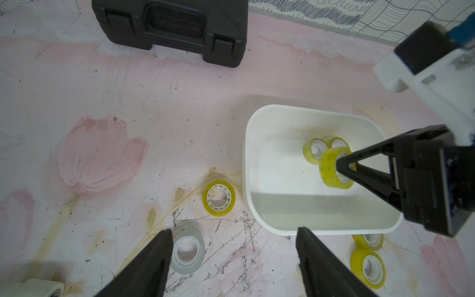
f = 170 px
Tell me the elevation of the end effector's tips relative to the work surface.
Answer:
6.4 in
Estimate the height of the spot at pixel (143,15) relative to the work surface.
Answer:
2.3 in
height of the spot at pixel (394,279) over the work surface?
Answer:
0.0 in
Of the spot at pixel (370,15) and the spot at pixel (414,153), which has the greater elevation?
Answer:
the spot at pixel (414,153)
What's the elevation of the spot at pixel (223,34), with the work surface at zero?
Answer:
2.5 in
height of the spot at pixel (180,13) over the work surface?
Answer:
2.1 in
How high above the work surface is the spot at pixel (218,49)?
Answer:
1.7 in
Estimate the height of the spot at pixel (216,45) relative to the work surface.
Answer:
1.9 in
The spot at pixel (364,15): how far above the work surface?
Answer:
1.1 in
